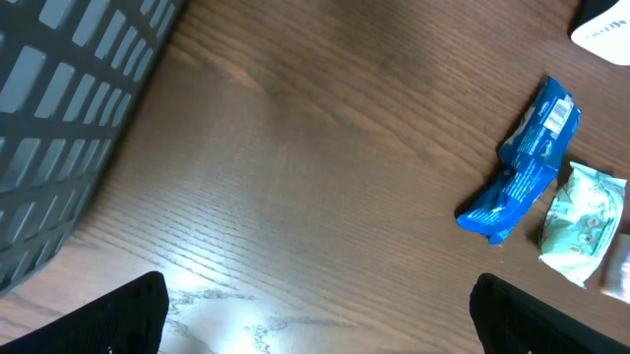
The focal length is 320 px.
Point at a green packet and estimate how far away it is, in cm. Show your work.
Pixel: (583, 219)
Endpoints: (560, 272), (603, 173)
Size in the image = √((603 − 560)² + (272 − 173)²) = 108 px
Actual size ≈ 11.2 cm
Distance from the camera = focal length × actual size ÷ size in the image = 320 × 11.2 ÷ 108 = 33.2 cm
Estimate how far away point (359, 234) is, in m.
0.315
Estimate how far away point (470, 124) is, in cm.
32.8
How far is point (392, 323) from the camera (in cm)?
32.7
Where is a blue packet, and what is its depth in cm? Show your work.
Pixel: (533, 150)
Endpoints: (479, 232), (571, 98)
Size in the image = √((571 − 479)² + (232 − 98)²) = 163 px
Actual size ≈ 16.0 cm
Distance from the camera = focal length × actual size ÷ size in the image = 320 × 16.0 ÷ 163 = 31.4 cm
